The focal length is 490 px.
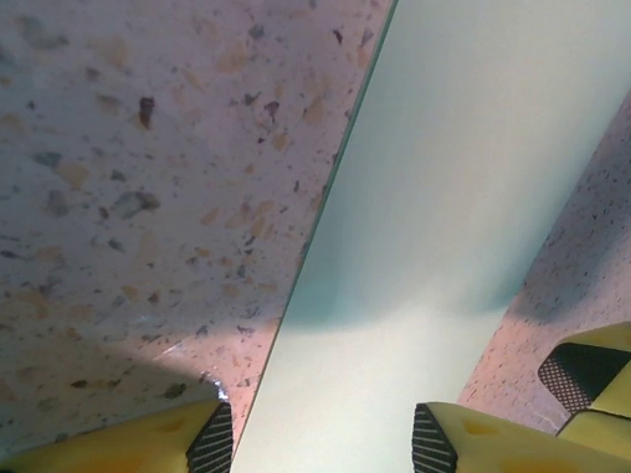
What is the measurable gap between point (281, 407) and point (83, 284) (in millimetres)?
57

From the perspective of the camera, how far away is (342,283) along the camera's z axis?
97 mm

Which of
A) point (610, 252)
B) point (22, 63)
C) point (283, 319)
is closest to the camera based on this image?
point (22, 63)

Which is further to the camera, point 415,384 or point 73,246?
point 415,384

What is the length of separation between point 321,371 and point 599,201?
0.410ft

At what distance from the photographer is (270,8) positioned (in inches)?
2.39

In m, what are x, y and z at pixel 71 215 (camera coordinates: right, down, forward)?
(-0.029, -0.002, 0.057)

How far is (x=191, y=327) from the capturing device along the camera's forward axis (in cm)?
7.7

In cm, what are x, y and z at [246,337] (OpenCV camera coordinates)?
(-1.2, 1.8, 8.7)

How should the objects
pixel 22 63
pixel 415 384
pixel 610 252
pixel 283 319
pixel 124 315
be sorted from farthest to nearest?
pixel 610 252, pixel 415 384, pixel 283 319, pixel 124 315, pixel 22 63

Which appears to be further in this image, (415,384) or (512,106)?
(415,384)

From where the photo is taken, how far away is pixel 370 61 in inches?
2.95

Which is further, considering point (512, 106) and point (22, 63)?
point (512, 106)

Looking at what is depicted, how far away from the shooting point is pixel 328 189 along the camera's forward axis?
8.2 cm

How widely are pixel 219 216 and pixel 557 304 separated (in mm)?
172

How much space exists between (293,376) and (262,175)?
0.160ft

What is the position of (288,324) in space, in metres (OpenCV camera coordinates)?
(-0.005, 0.017, 0.093)

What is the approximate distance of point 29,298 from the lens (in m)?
0.058

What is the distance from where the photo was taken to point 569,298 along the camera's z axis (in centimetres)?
20.5

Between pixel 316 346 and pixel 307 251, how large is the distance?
26 millimetres

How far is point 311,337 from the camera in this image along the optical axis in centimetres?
9.9

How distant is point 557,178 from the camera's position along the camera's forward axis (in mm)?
138
